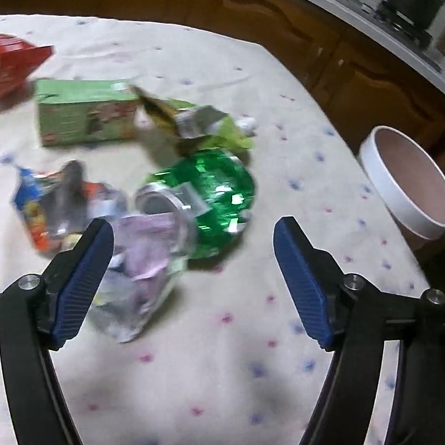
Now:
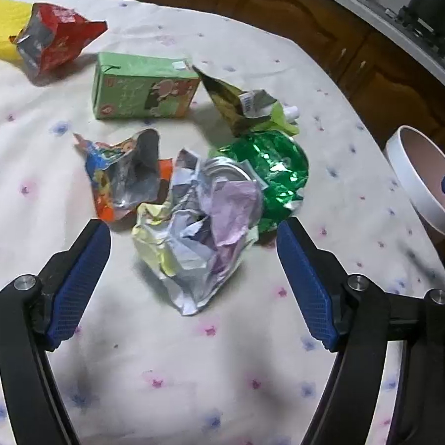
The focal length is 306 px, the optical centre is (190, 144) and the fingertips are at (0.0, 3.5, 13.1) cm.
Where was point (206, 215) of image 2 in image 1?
[125, 248]
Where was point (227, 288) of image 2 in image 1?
[166, 314]
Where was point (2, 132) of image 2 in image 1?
out of view
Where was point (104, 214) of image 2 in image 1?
[39, 243]
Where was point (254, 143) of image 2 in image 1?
[196, 163]
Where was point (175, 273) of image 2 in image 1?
[106, 303]
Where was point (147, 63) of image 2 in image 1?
[86, 87]
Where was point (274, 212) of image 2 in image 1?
[213, 237]
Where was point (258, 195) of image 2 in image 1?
[176, 227]
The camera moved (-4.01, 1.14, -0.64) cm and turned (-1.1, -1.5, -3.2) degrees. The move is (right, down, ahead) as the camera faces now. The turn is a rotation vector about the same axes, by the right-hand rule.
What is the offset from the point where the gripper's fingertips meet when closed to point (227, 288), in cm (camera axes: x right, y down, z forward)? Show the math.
In image 1: (166, 314)
Lens distortion: too large to triangulate
Depth by eye ≈ 17.8 cm
Right of the camera ≈ 2.3 cm
Down from the camera ≈ 9.2 cm
Offset = (right, down, depth) − fingertips = (2.3, 9.2, 17.8) − (0.0, 3.5, 13.1) = (2.3, 5.7, 4.7) cm
Between the fingers? no
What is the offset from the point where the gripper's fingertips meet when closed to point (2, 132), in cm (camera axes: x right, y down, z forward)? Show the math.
In image 1: out of view, so can't triangulate
Depth by eye ≈ 19.9 cm
Right of the camera ≈ -14.1 cm
Down from the camera ≈ -0.9 cm
Offset = (right, down, depth) − fingertips = (-14.1, -0.9, 19.9) − (0.0, 3.5, 13.1) = (-14.1, -4.4, 6.8) cm
Between the fingers? no
